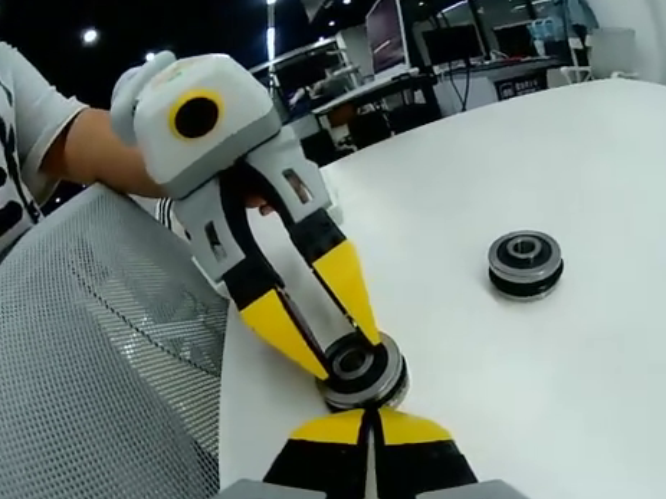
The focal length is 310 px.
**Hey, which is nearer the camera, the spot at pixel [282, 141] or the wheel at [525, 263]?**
The wheel at [525, 263] is the nearer one.

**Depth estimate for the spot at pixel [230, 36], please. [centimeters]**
Estimated at 336.3 cm.

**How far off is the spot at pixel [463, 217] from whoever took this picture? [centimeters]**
The spot at pixel [463, 217] sits about 22.5 cm away.

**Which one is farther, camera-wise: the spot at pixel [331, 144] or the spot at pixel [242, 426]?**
The spot at pixel [331, 144] is farther.

